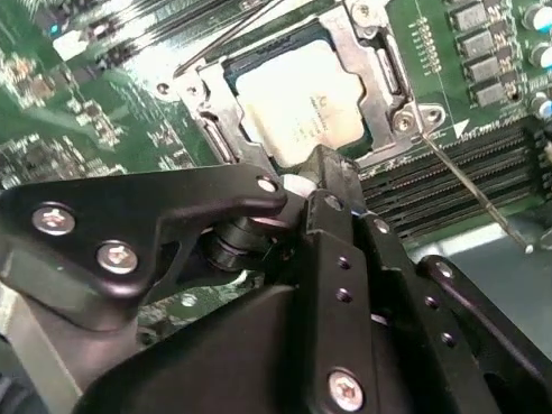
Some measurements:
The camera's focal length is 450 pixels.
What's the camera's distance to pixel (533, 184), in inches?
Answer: Roughly 7.4 in.
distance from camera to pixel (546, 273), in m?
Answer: Roughly 0.175 m.
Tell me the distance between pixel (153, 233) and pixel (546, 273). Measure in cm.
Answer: Roughly 16.5 cm.
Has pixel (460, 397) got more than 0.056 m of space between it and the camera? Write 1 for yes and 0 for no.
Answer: 1
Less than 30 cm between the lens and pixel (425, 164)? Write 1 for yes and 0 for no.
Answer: 1
